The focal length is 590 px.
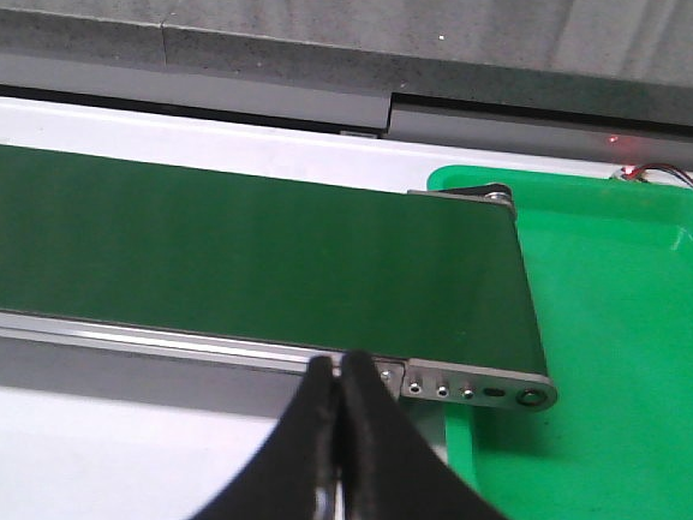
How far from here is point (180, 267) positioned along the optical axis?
0.349 m

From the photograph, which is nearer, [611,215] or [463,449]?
[463,449]

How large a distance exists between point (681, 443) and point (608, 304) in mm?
116

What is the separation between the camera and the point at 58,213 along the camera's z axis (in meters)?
0.374

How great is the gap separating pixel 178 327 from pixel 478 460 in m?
0.188

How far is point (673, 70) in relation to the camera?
0.559 metres

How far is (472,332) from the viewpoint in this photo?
0.334m

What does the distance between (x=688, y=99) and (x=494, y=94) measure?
17.4 cm

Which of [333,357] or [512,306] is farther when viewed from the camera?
[512,306]

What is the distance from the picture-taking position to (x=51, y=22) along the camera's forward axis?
1.744 feet

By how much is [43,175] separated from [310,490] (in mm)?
394

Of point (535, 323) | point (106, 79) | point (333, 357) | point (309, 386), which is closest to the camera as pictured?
point (309, 386)

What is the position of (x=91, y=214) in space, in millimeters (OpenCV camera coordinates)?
(-162, -29, 376)

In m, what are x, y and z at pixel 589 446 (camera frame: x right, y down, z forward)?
(0.145, 0.111, 0.364)

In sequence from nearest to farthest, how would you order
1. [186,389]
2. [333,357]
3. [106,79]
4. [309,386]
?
[309,386], [333,357], [186,389], [106,79]

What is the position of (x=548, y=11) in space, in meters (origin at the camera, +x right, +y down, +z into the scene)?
(0.221, -0.272, 0.646)

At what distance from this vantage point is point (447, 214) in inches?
16.21

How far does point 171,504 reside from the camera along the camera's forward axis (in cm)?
31.6

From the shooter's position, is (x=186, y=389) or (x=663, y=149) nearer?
(x=186, y=389)

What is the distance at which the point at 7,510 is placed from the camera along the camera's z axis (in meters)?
0.305

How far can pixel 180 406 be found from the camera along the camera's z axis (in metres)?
0.359

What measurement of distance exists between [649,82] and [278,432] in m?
0.562
